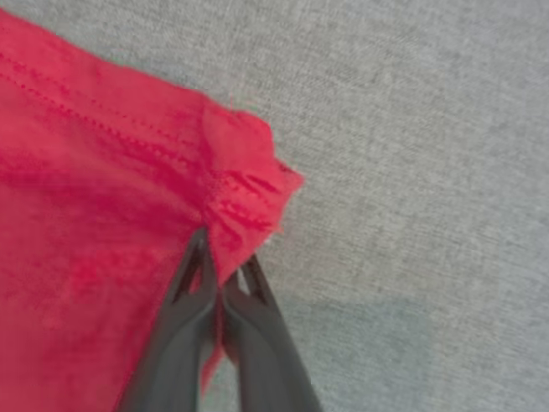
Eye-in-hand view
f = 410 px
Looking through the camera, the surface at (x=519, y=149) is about 144 mm away.
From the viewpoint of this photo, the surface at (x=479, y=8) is 138 mm away.
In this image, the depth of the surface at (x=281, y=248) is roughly 125 mm.
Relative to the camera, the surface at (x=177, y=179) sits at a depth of 109 mm.
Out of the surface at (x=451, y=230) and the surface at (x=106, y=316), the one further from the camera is the surface at (x=451, y=230).
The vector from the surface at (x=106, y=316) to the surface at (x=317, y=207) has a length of 68 mm.
